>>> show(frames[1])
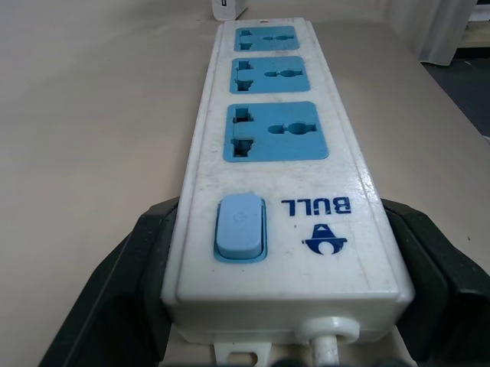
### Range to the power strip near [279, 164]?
9.0 centimetres

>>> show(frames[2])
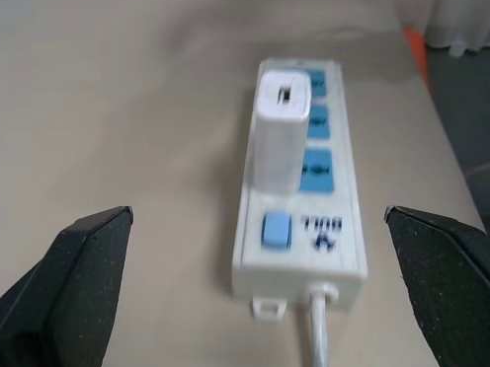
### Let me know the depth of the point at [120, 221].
9.2 centimetres

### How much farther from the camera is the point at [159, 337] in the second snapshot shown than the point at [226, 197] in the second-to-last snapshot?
7.0 centimetres

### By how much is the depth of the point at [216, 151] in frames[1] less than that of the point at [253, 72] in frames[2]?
17.7 centimetres

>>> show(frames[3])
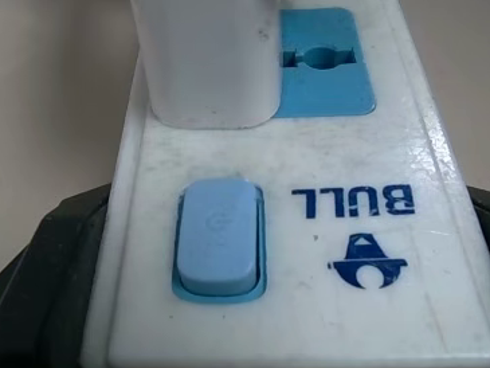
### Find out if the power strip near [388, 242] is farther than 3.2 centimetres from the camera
yes

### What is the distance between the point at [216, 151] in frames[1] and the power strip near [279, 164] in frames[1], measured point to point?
2.1 centimetres

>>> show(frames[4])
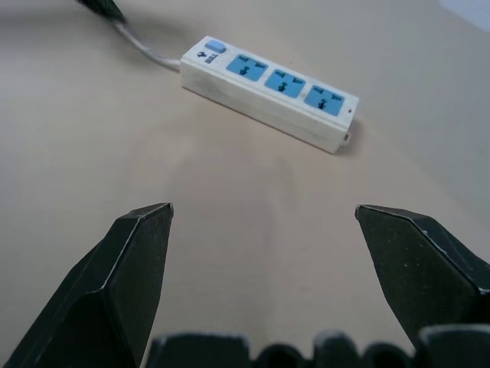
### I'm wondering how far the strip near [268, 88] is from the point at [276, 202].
11.2 centimetres

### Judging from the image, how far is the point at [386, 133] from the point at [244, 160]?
18.0 centimetres

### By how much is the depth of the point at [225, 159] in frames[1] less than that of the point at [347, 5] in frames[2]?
25.2 centimetres

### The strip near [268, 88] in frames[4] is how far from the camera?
29.2 centimetres

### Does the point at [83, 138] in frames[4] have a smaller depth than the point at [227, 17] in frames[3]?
no

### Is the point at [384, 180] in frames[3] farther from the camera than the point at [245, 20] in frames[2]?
no

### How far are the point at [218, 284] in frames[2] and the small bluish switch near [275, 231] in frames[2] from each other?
3.5 centimetres

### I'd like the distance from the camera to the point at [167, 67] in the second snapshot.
28.0 centimetres

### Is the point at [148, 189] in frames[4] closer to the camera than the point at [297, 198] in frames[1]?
no

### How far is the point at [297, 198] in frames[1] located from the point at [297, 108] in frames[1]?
4.3 centimetres

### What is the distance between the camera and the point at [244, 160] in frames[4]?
28.3 centimetres

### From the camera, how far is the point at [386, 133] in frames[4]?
34.6 centimetres

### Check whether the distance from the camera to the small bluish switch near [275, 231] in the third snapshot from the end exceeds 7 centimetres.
yes

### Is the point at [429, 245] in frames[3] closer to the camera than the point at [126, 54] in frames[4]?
yes

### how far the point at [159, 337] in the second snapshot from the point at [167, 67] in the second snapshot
19.7 centimetres

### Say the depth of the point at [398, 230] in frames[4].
7.9 centimetres

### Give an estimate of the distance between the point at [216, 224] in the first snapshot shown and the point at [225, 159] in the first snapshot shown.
2.4 centimetres

